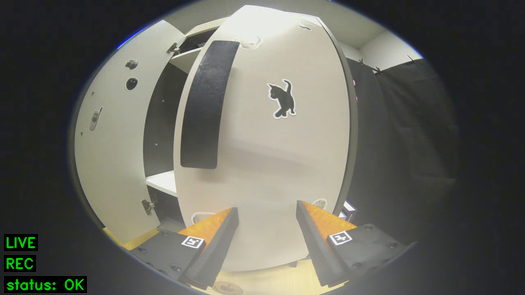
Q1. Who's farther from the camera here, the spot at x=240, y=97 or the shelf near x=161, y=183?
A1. The shelf near x=161, y=183.

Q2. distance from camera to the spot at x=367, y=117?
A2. Depth: 55.1 centimeters.

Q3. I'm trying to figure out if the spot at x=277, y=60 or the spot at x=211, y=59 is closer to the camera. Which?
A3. I'd say the spot at x=211, y=59.

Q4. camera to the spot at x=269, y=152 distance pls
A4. It's 15.4 centimeters away.

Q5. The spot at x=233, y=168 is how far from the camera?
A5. Looks like 14.6 centimeters.

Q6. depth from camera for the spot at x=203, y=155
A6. Depth: 11.0 centimeters.

